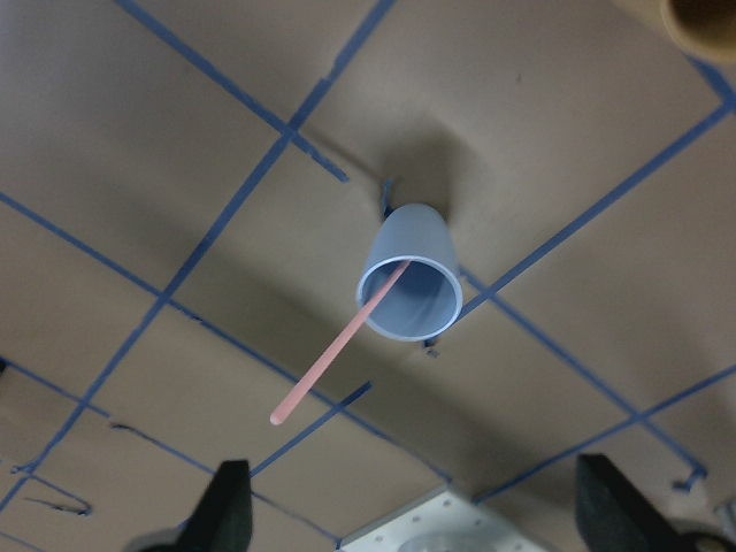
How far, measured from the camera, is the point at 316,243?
0.504 metres

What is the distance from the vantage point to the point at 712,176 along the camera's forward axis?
1.393 feet

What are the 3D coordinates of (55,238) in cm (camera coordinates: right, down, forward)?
(-31.5, -3.8, 53.3)

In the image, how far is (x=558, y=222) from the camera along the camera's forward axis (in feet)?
1.522

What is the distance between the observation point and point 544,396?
0.593 meters

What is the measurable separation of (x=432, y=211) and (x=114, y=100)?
281 mm

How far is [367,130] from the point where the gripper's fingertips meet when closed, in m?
0.325

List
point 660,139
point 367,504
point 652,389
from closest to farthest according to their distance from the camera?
point 660,139 < point 652,389 < point 367,504

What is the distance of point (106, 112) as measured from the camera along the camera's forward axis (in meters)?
0.447

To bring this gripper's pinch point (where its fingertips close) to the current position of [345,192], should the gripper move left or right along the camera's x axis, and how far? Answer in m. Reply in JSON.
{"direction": "left", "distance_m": 0.034}

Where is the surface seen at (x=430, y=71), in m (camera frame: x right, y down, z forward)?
(0.045, -0.153, 0.400)

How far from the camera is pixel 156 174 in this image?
47.8 cm

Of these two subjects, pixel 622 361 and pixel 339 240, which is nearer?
pixel 339 240

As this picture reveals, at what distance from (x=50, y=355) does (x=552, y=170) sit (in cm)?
60.2

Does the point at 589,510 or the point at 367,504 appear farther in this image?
the point at 367,504

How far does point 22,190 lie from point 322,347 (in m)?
0.330

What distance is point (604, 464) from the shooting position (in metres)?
0.137

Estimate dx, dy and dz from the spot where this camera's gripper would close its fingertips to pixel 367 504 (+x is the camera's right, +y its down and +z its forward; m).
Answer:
(-0.016, 0.266, 0.598)

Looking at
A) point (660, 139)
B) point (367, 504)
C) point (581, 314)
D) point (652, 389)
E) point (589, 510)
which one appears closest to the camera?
point (589, 510)

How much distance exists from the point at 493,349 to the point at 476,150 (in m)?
0.223

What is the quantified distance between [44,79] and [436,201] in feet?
1.113

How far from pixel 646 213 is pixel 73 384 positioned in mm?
674

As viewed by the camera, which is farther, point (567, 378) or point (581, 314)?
point (567, 378)

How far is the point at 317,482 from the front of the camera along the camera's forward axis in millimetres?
741

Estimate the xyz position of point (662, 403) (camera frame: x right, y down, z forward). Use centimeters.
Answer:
(31.7, 13.8, 57.9)

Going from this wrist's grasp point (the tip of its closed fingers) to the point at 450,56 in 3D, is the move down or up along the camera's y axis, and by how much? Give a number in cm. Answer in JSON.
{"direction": "up", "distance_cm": 21.8}

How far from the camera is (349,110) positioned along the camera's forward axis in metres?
0.425
